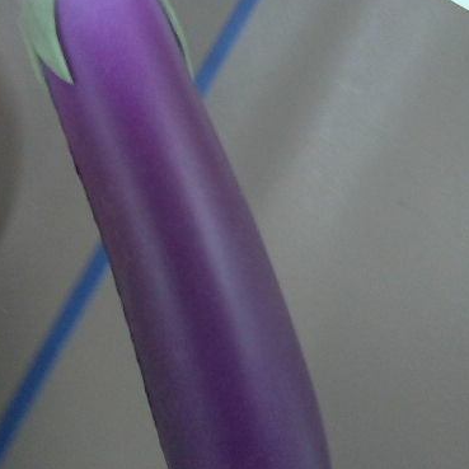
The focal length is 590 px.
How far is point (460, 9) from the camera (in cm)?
33.4
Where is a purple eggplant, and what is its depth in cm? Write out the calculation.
Location: (226, 381)
Endpoints: (107, 251), (246, 206)
Size in pixels = sqrt((246 - 107)^2 + (251 - 206)^2) = 146 px
True size: about 2.6 cm
Distance = focal length * true size / size in pixels = 590 * 2.6 / 146 = 10.5 cm
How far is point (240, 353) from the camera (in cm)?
9.6
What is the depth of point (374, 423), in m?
0.282
